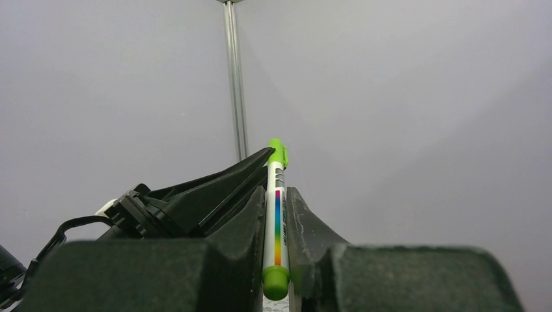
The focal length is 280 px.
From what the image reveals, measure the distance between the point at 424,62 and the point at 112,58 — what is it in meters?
0.707

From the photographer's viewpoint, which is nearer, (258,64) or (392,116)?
(392,116)

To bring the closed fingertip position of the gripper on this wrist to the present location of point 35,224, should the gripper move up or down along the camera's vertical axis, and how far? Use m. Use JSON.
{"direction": "down", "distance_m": 0.098}

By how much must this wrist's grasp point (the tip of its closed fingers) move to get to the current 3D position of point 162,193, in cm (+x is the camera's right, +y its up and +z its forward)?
(-8.9, -0.8, 6.8)

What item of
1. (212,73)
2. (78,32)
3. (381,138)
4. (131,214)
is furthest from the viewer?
(212,73)

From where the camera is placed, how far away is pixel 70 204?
54.0 centimetres

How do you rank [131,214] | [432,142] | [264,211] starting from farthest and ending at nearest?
[432,142]
[131,214]
[264,211]

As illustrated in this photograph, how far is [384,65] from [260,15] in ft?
1.364

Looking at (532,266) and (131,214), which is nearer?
(131,214)

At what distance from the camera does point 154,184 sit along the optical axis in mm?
691

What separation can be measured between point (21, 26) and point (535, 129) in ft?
3.244

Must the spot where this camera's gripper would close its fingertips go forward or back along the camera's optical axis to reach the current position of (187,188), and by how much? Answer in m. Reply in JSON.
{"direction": "forward", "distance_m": 0.056}

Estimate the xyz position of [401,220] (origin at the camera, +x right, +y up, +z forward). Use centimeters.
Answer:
(31.3, -15.7, 71.7)

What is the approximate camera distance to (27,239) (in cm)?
48.4

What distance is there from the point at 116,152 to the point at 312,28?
1.940 feet

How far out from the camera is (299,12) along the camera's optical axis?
790 millimetres

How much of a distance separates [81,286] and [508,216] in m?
0.775

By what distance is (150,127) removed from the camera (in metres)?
0.686

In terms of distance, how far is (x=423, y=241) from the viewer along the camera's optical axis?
2.280ft

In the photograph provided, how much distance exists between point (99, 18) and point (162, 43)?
0.489ft

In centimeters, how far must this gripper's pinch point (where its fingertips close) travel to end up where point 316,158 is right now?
68.0

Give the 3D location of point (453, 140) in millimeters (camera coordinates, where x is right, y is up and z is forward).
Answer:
(396, 44, 634)

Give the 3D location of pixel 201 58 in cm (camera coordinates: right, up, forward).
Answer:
(-22.7, 29.8, 82.5)

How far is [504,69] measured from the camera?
57.2 cm

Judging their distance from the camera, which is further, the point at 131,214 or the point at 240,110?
the point at 240,110

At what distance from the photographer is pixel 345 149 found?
77.0cm

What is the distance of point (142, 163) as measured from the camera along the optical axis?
0.665 m
